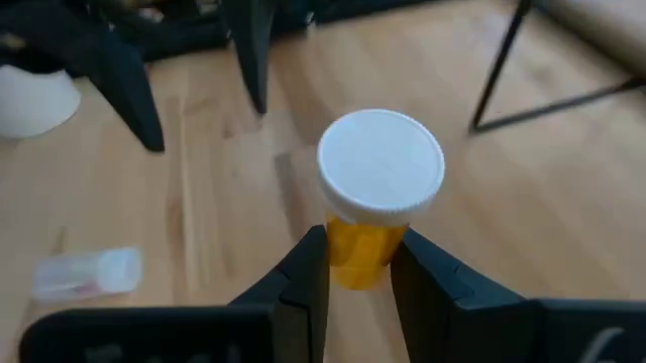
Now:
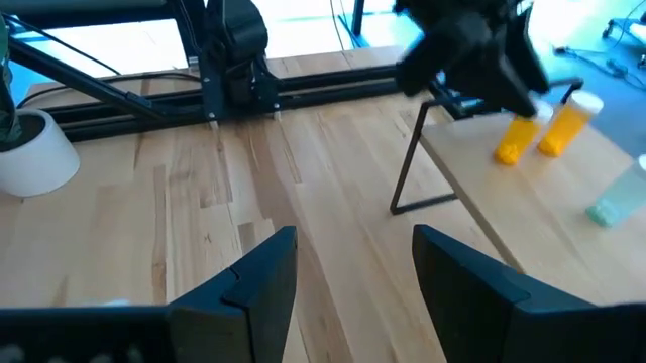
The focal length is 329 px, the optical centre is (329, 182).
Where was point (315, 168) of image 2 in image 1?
[365, 86]
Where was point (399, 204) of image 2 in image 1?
[483, 121]
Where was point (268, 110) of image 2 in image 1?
[300, 23]
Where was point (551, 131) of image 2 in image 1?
out of view
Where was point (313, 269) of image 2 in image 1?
hidden
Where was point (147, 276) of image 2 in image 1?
[161, 222]
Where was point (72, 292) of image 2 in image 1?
[71, 244]
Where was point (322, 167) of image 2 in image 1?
[374, 84]
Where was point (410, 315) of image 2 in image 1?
[521, 260]
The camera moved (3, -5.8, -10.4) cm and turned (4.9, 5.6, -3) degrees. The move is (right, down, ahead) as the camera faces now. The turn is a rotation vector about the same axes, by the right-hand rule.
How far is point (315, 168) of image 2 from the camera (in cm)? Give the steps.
Match in image 1: (365, 86)
Lens distortion: small
With the camera's turn undone = (365, 86) rotated by (-4.9, -5.6, 3) degrees = (336, 117)
Shift in y = 117 - 168 = -51 px
Pixels from centre = 117 - 182 = -65 px
Depth = (focal length * move down - pixels from centre * move ahead) / shift = (329 * (-5.8) - (-65) * (-10.4)) / (-51) = (-1908.2 - 676) / (-51) = -2584.2 / (-51) = 50.7 cm
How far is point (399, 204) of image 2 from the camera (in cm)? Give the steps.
Match in image 1: (483, 121)
Lens distortion: small
With the camera's turn undone = (483, 121) rotated by (-4.9, -5.6, 3) degrees = (446, 158)
Shift in x = 446 - 399 = 47 px
Pixels from centre = 446 - 329 = 117 px
Depth = (focal length * move right - pixels from centre * move ahead) / shift = (329 * 3 - 117 * (-10.4)) / 47 = (987 - (-1216.8)) / 47 = 2203.8 / 47 = 46.9 cm
